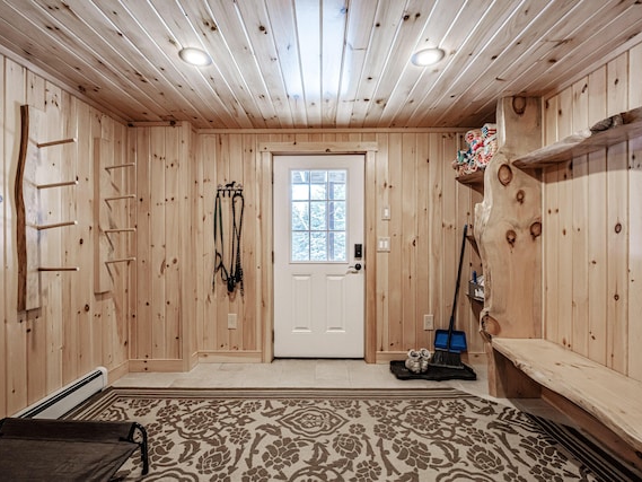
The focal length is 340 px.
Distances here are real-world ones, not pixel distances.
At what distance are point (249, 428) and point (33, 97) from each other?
2383 mm

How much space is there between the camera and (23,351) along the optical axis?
6.37 feet

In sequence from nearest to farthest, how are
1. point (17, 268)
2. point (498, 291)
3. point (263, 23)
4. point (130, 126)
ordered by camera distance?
point (263, 23) → point (17, 268) → point (498, 291) → point (130, 126)

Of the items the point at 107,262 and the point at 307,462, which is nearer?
the point at 307,462

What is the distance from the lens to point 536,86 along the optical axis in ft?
7.39

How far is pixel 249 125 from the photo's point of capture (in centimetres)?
304

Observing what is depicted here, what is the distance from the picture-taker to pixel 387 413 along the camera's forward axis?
225cm

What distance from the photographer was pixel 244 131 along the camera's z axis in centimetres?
313

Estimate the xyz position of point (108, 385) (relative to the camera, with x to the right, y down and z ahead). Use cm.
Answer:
(-169, 115, 267)

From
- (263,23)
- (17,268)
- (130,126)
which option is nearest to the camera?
(263,23)

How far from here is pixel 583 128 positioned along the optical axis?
2031mm

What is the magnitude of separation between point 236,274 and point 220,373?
2.82 feet

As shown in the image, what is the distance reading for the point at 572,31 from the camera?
64.9 inches

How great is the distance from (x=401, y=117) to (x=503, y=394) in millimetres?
2291

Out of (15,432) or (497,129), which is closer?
(15,432)

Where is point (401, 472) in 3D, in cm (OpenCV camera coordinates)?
(40, 116, 170)

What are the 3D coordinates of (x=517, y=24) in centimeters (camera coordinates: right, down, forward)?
(92, -102, 160)

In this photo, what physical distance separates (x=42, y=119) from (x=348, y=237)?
7.74ft

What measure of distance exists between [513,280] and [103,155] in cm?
320

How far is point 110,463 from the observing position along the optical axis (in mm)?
1440

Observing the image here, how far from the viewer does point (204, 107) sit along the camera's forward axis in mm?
2637

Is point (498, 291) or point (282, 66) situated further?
point (498, 291)

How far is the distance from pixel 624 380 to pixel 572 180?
1174 mm
